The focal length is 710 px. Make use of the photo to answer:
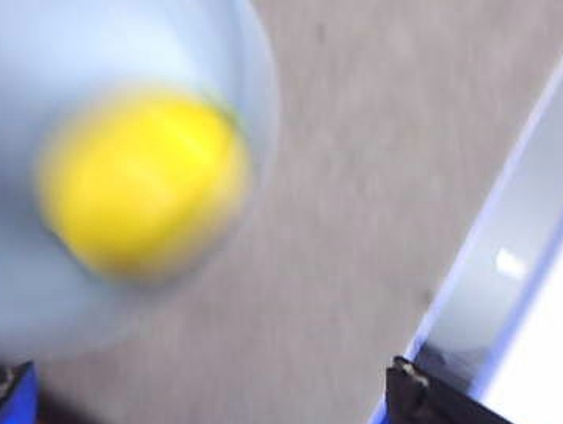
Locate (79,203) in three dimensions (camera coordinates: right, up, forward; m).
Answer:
(-0.075, 0.003, 0.258)

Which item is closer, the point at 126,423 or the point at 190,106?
the point at 190,106

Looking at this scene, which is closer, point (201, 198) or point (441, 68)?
point (201, 198)

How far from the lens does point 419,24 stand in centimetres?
42.9

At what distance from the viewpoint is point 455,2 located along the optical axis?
436mm

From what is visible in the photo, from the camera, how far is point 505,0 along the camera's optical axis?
44.1cm

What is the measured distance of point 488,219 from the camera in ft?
1.32

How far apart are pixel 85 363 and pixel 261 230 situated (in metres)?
0.12

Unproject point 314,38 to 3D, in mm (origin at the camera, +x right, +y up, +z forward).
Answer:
(18, 99, 416)

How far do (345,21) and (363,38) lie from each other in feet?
0.05

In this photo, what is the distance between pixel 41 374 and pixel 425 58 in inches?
10.80

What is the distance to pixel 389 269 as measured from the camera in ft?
1.27

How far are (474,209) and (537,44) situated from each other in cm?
11.0

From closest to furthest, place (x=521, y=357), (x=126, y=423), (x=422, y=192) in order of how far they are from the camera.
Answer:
(x=126, y=423), (x=521, y=357), (x=422, y=192)

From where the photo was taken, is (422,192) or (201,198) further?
(422,192)

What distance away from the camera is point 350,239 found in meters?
0.39

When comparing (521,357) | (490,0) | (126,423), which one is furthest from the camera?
(490,0)

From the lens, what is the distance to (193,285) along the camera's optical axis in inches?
14.52

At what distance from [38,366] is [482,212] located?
0.818ft

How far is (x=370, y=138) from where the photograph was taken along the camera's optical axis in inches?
15.96

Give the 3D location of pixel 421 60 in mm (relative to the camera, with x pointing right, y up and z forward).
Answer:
(79, 87, 423)

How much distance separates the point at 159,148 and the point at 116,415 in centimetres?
15.7

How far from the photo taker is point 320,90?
0.41 m
